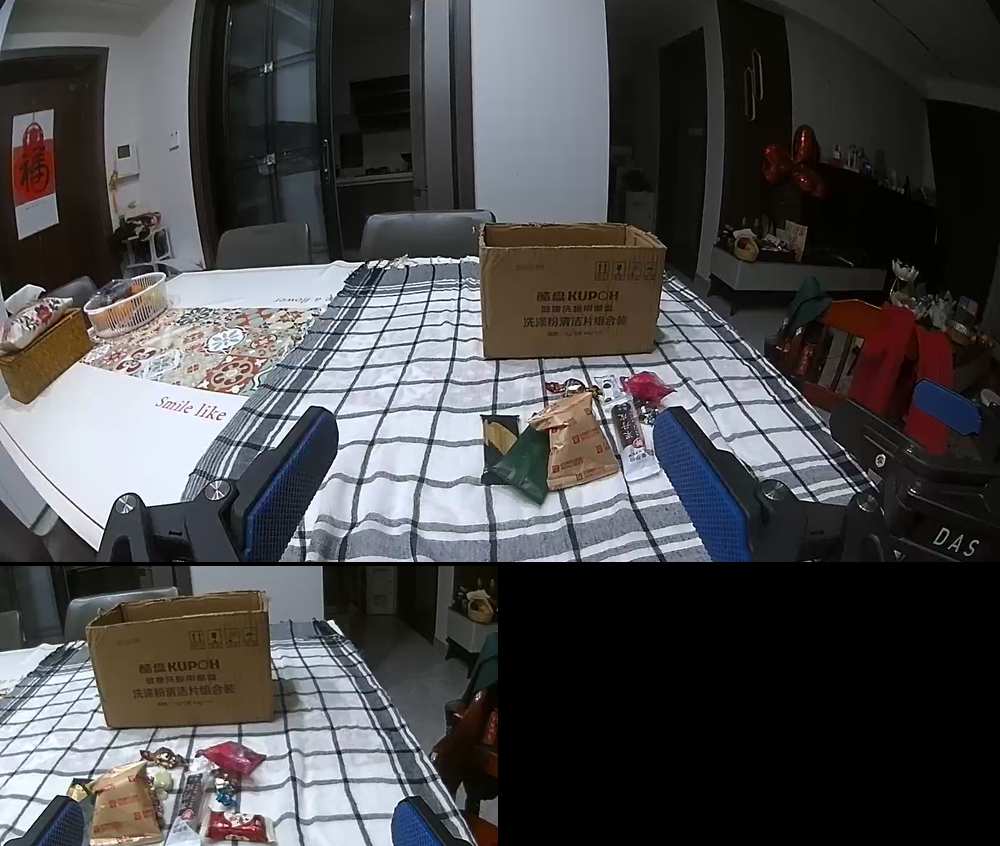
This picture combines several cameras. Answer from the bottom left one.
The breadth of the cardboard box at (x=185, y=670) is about 23.3 cm.
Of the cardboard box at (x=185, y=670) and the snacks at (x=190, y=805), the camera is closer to the snacks.
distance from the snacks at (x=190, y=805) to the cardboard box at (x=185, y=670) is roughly 18.6 cm
